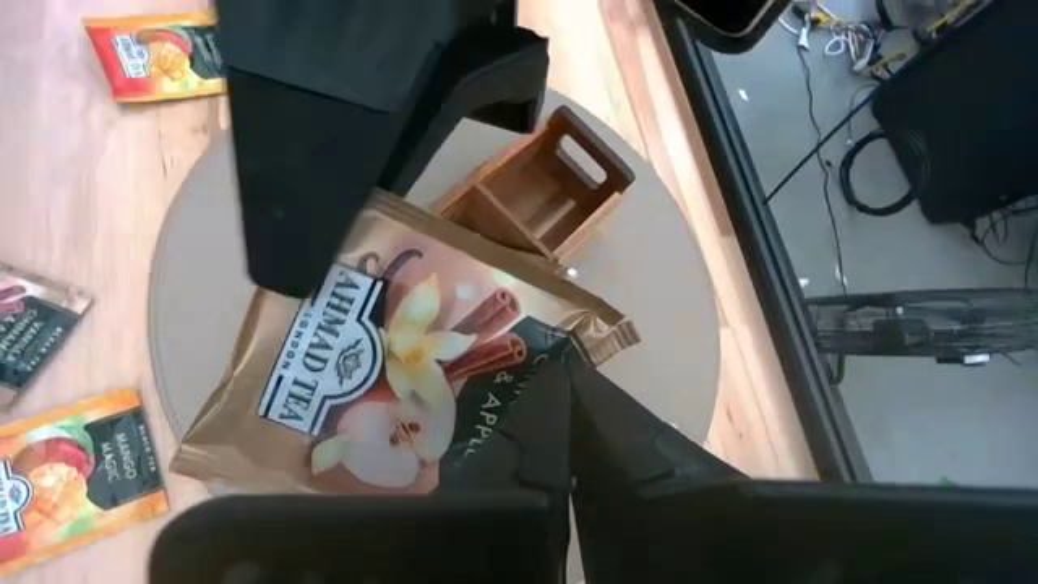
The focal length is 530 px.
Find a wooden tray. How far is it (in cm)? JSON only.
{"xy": [542, 193], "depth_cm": 38.5}
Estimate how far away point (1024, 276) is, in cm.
202.4
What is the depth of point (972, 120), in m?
1.663
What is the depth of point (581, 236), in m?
0.336
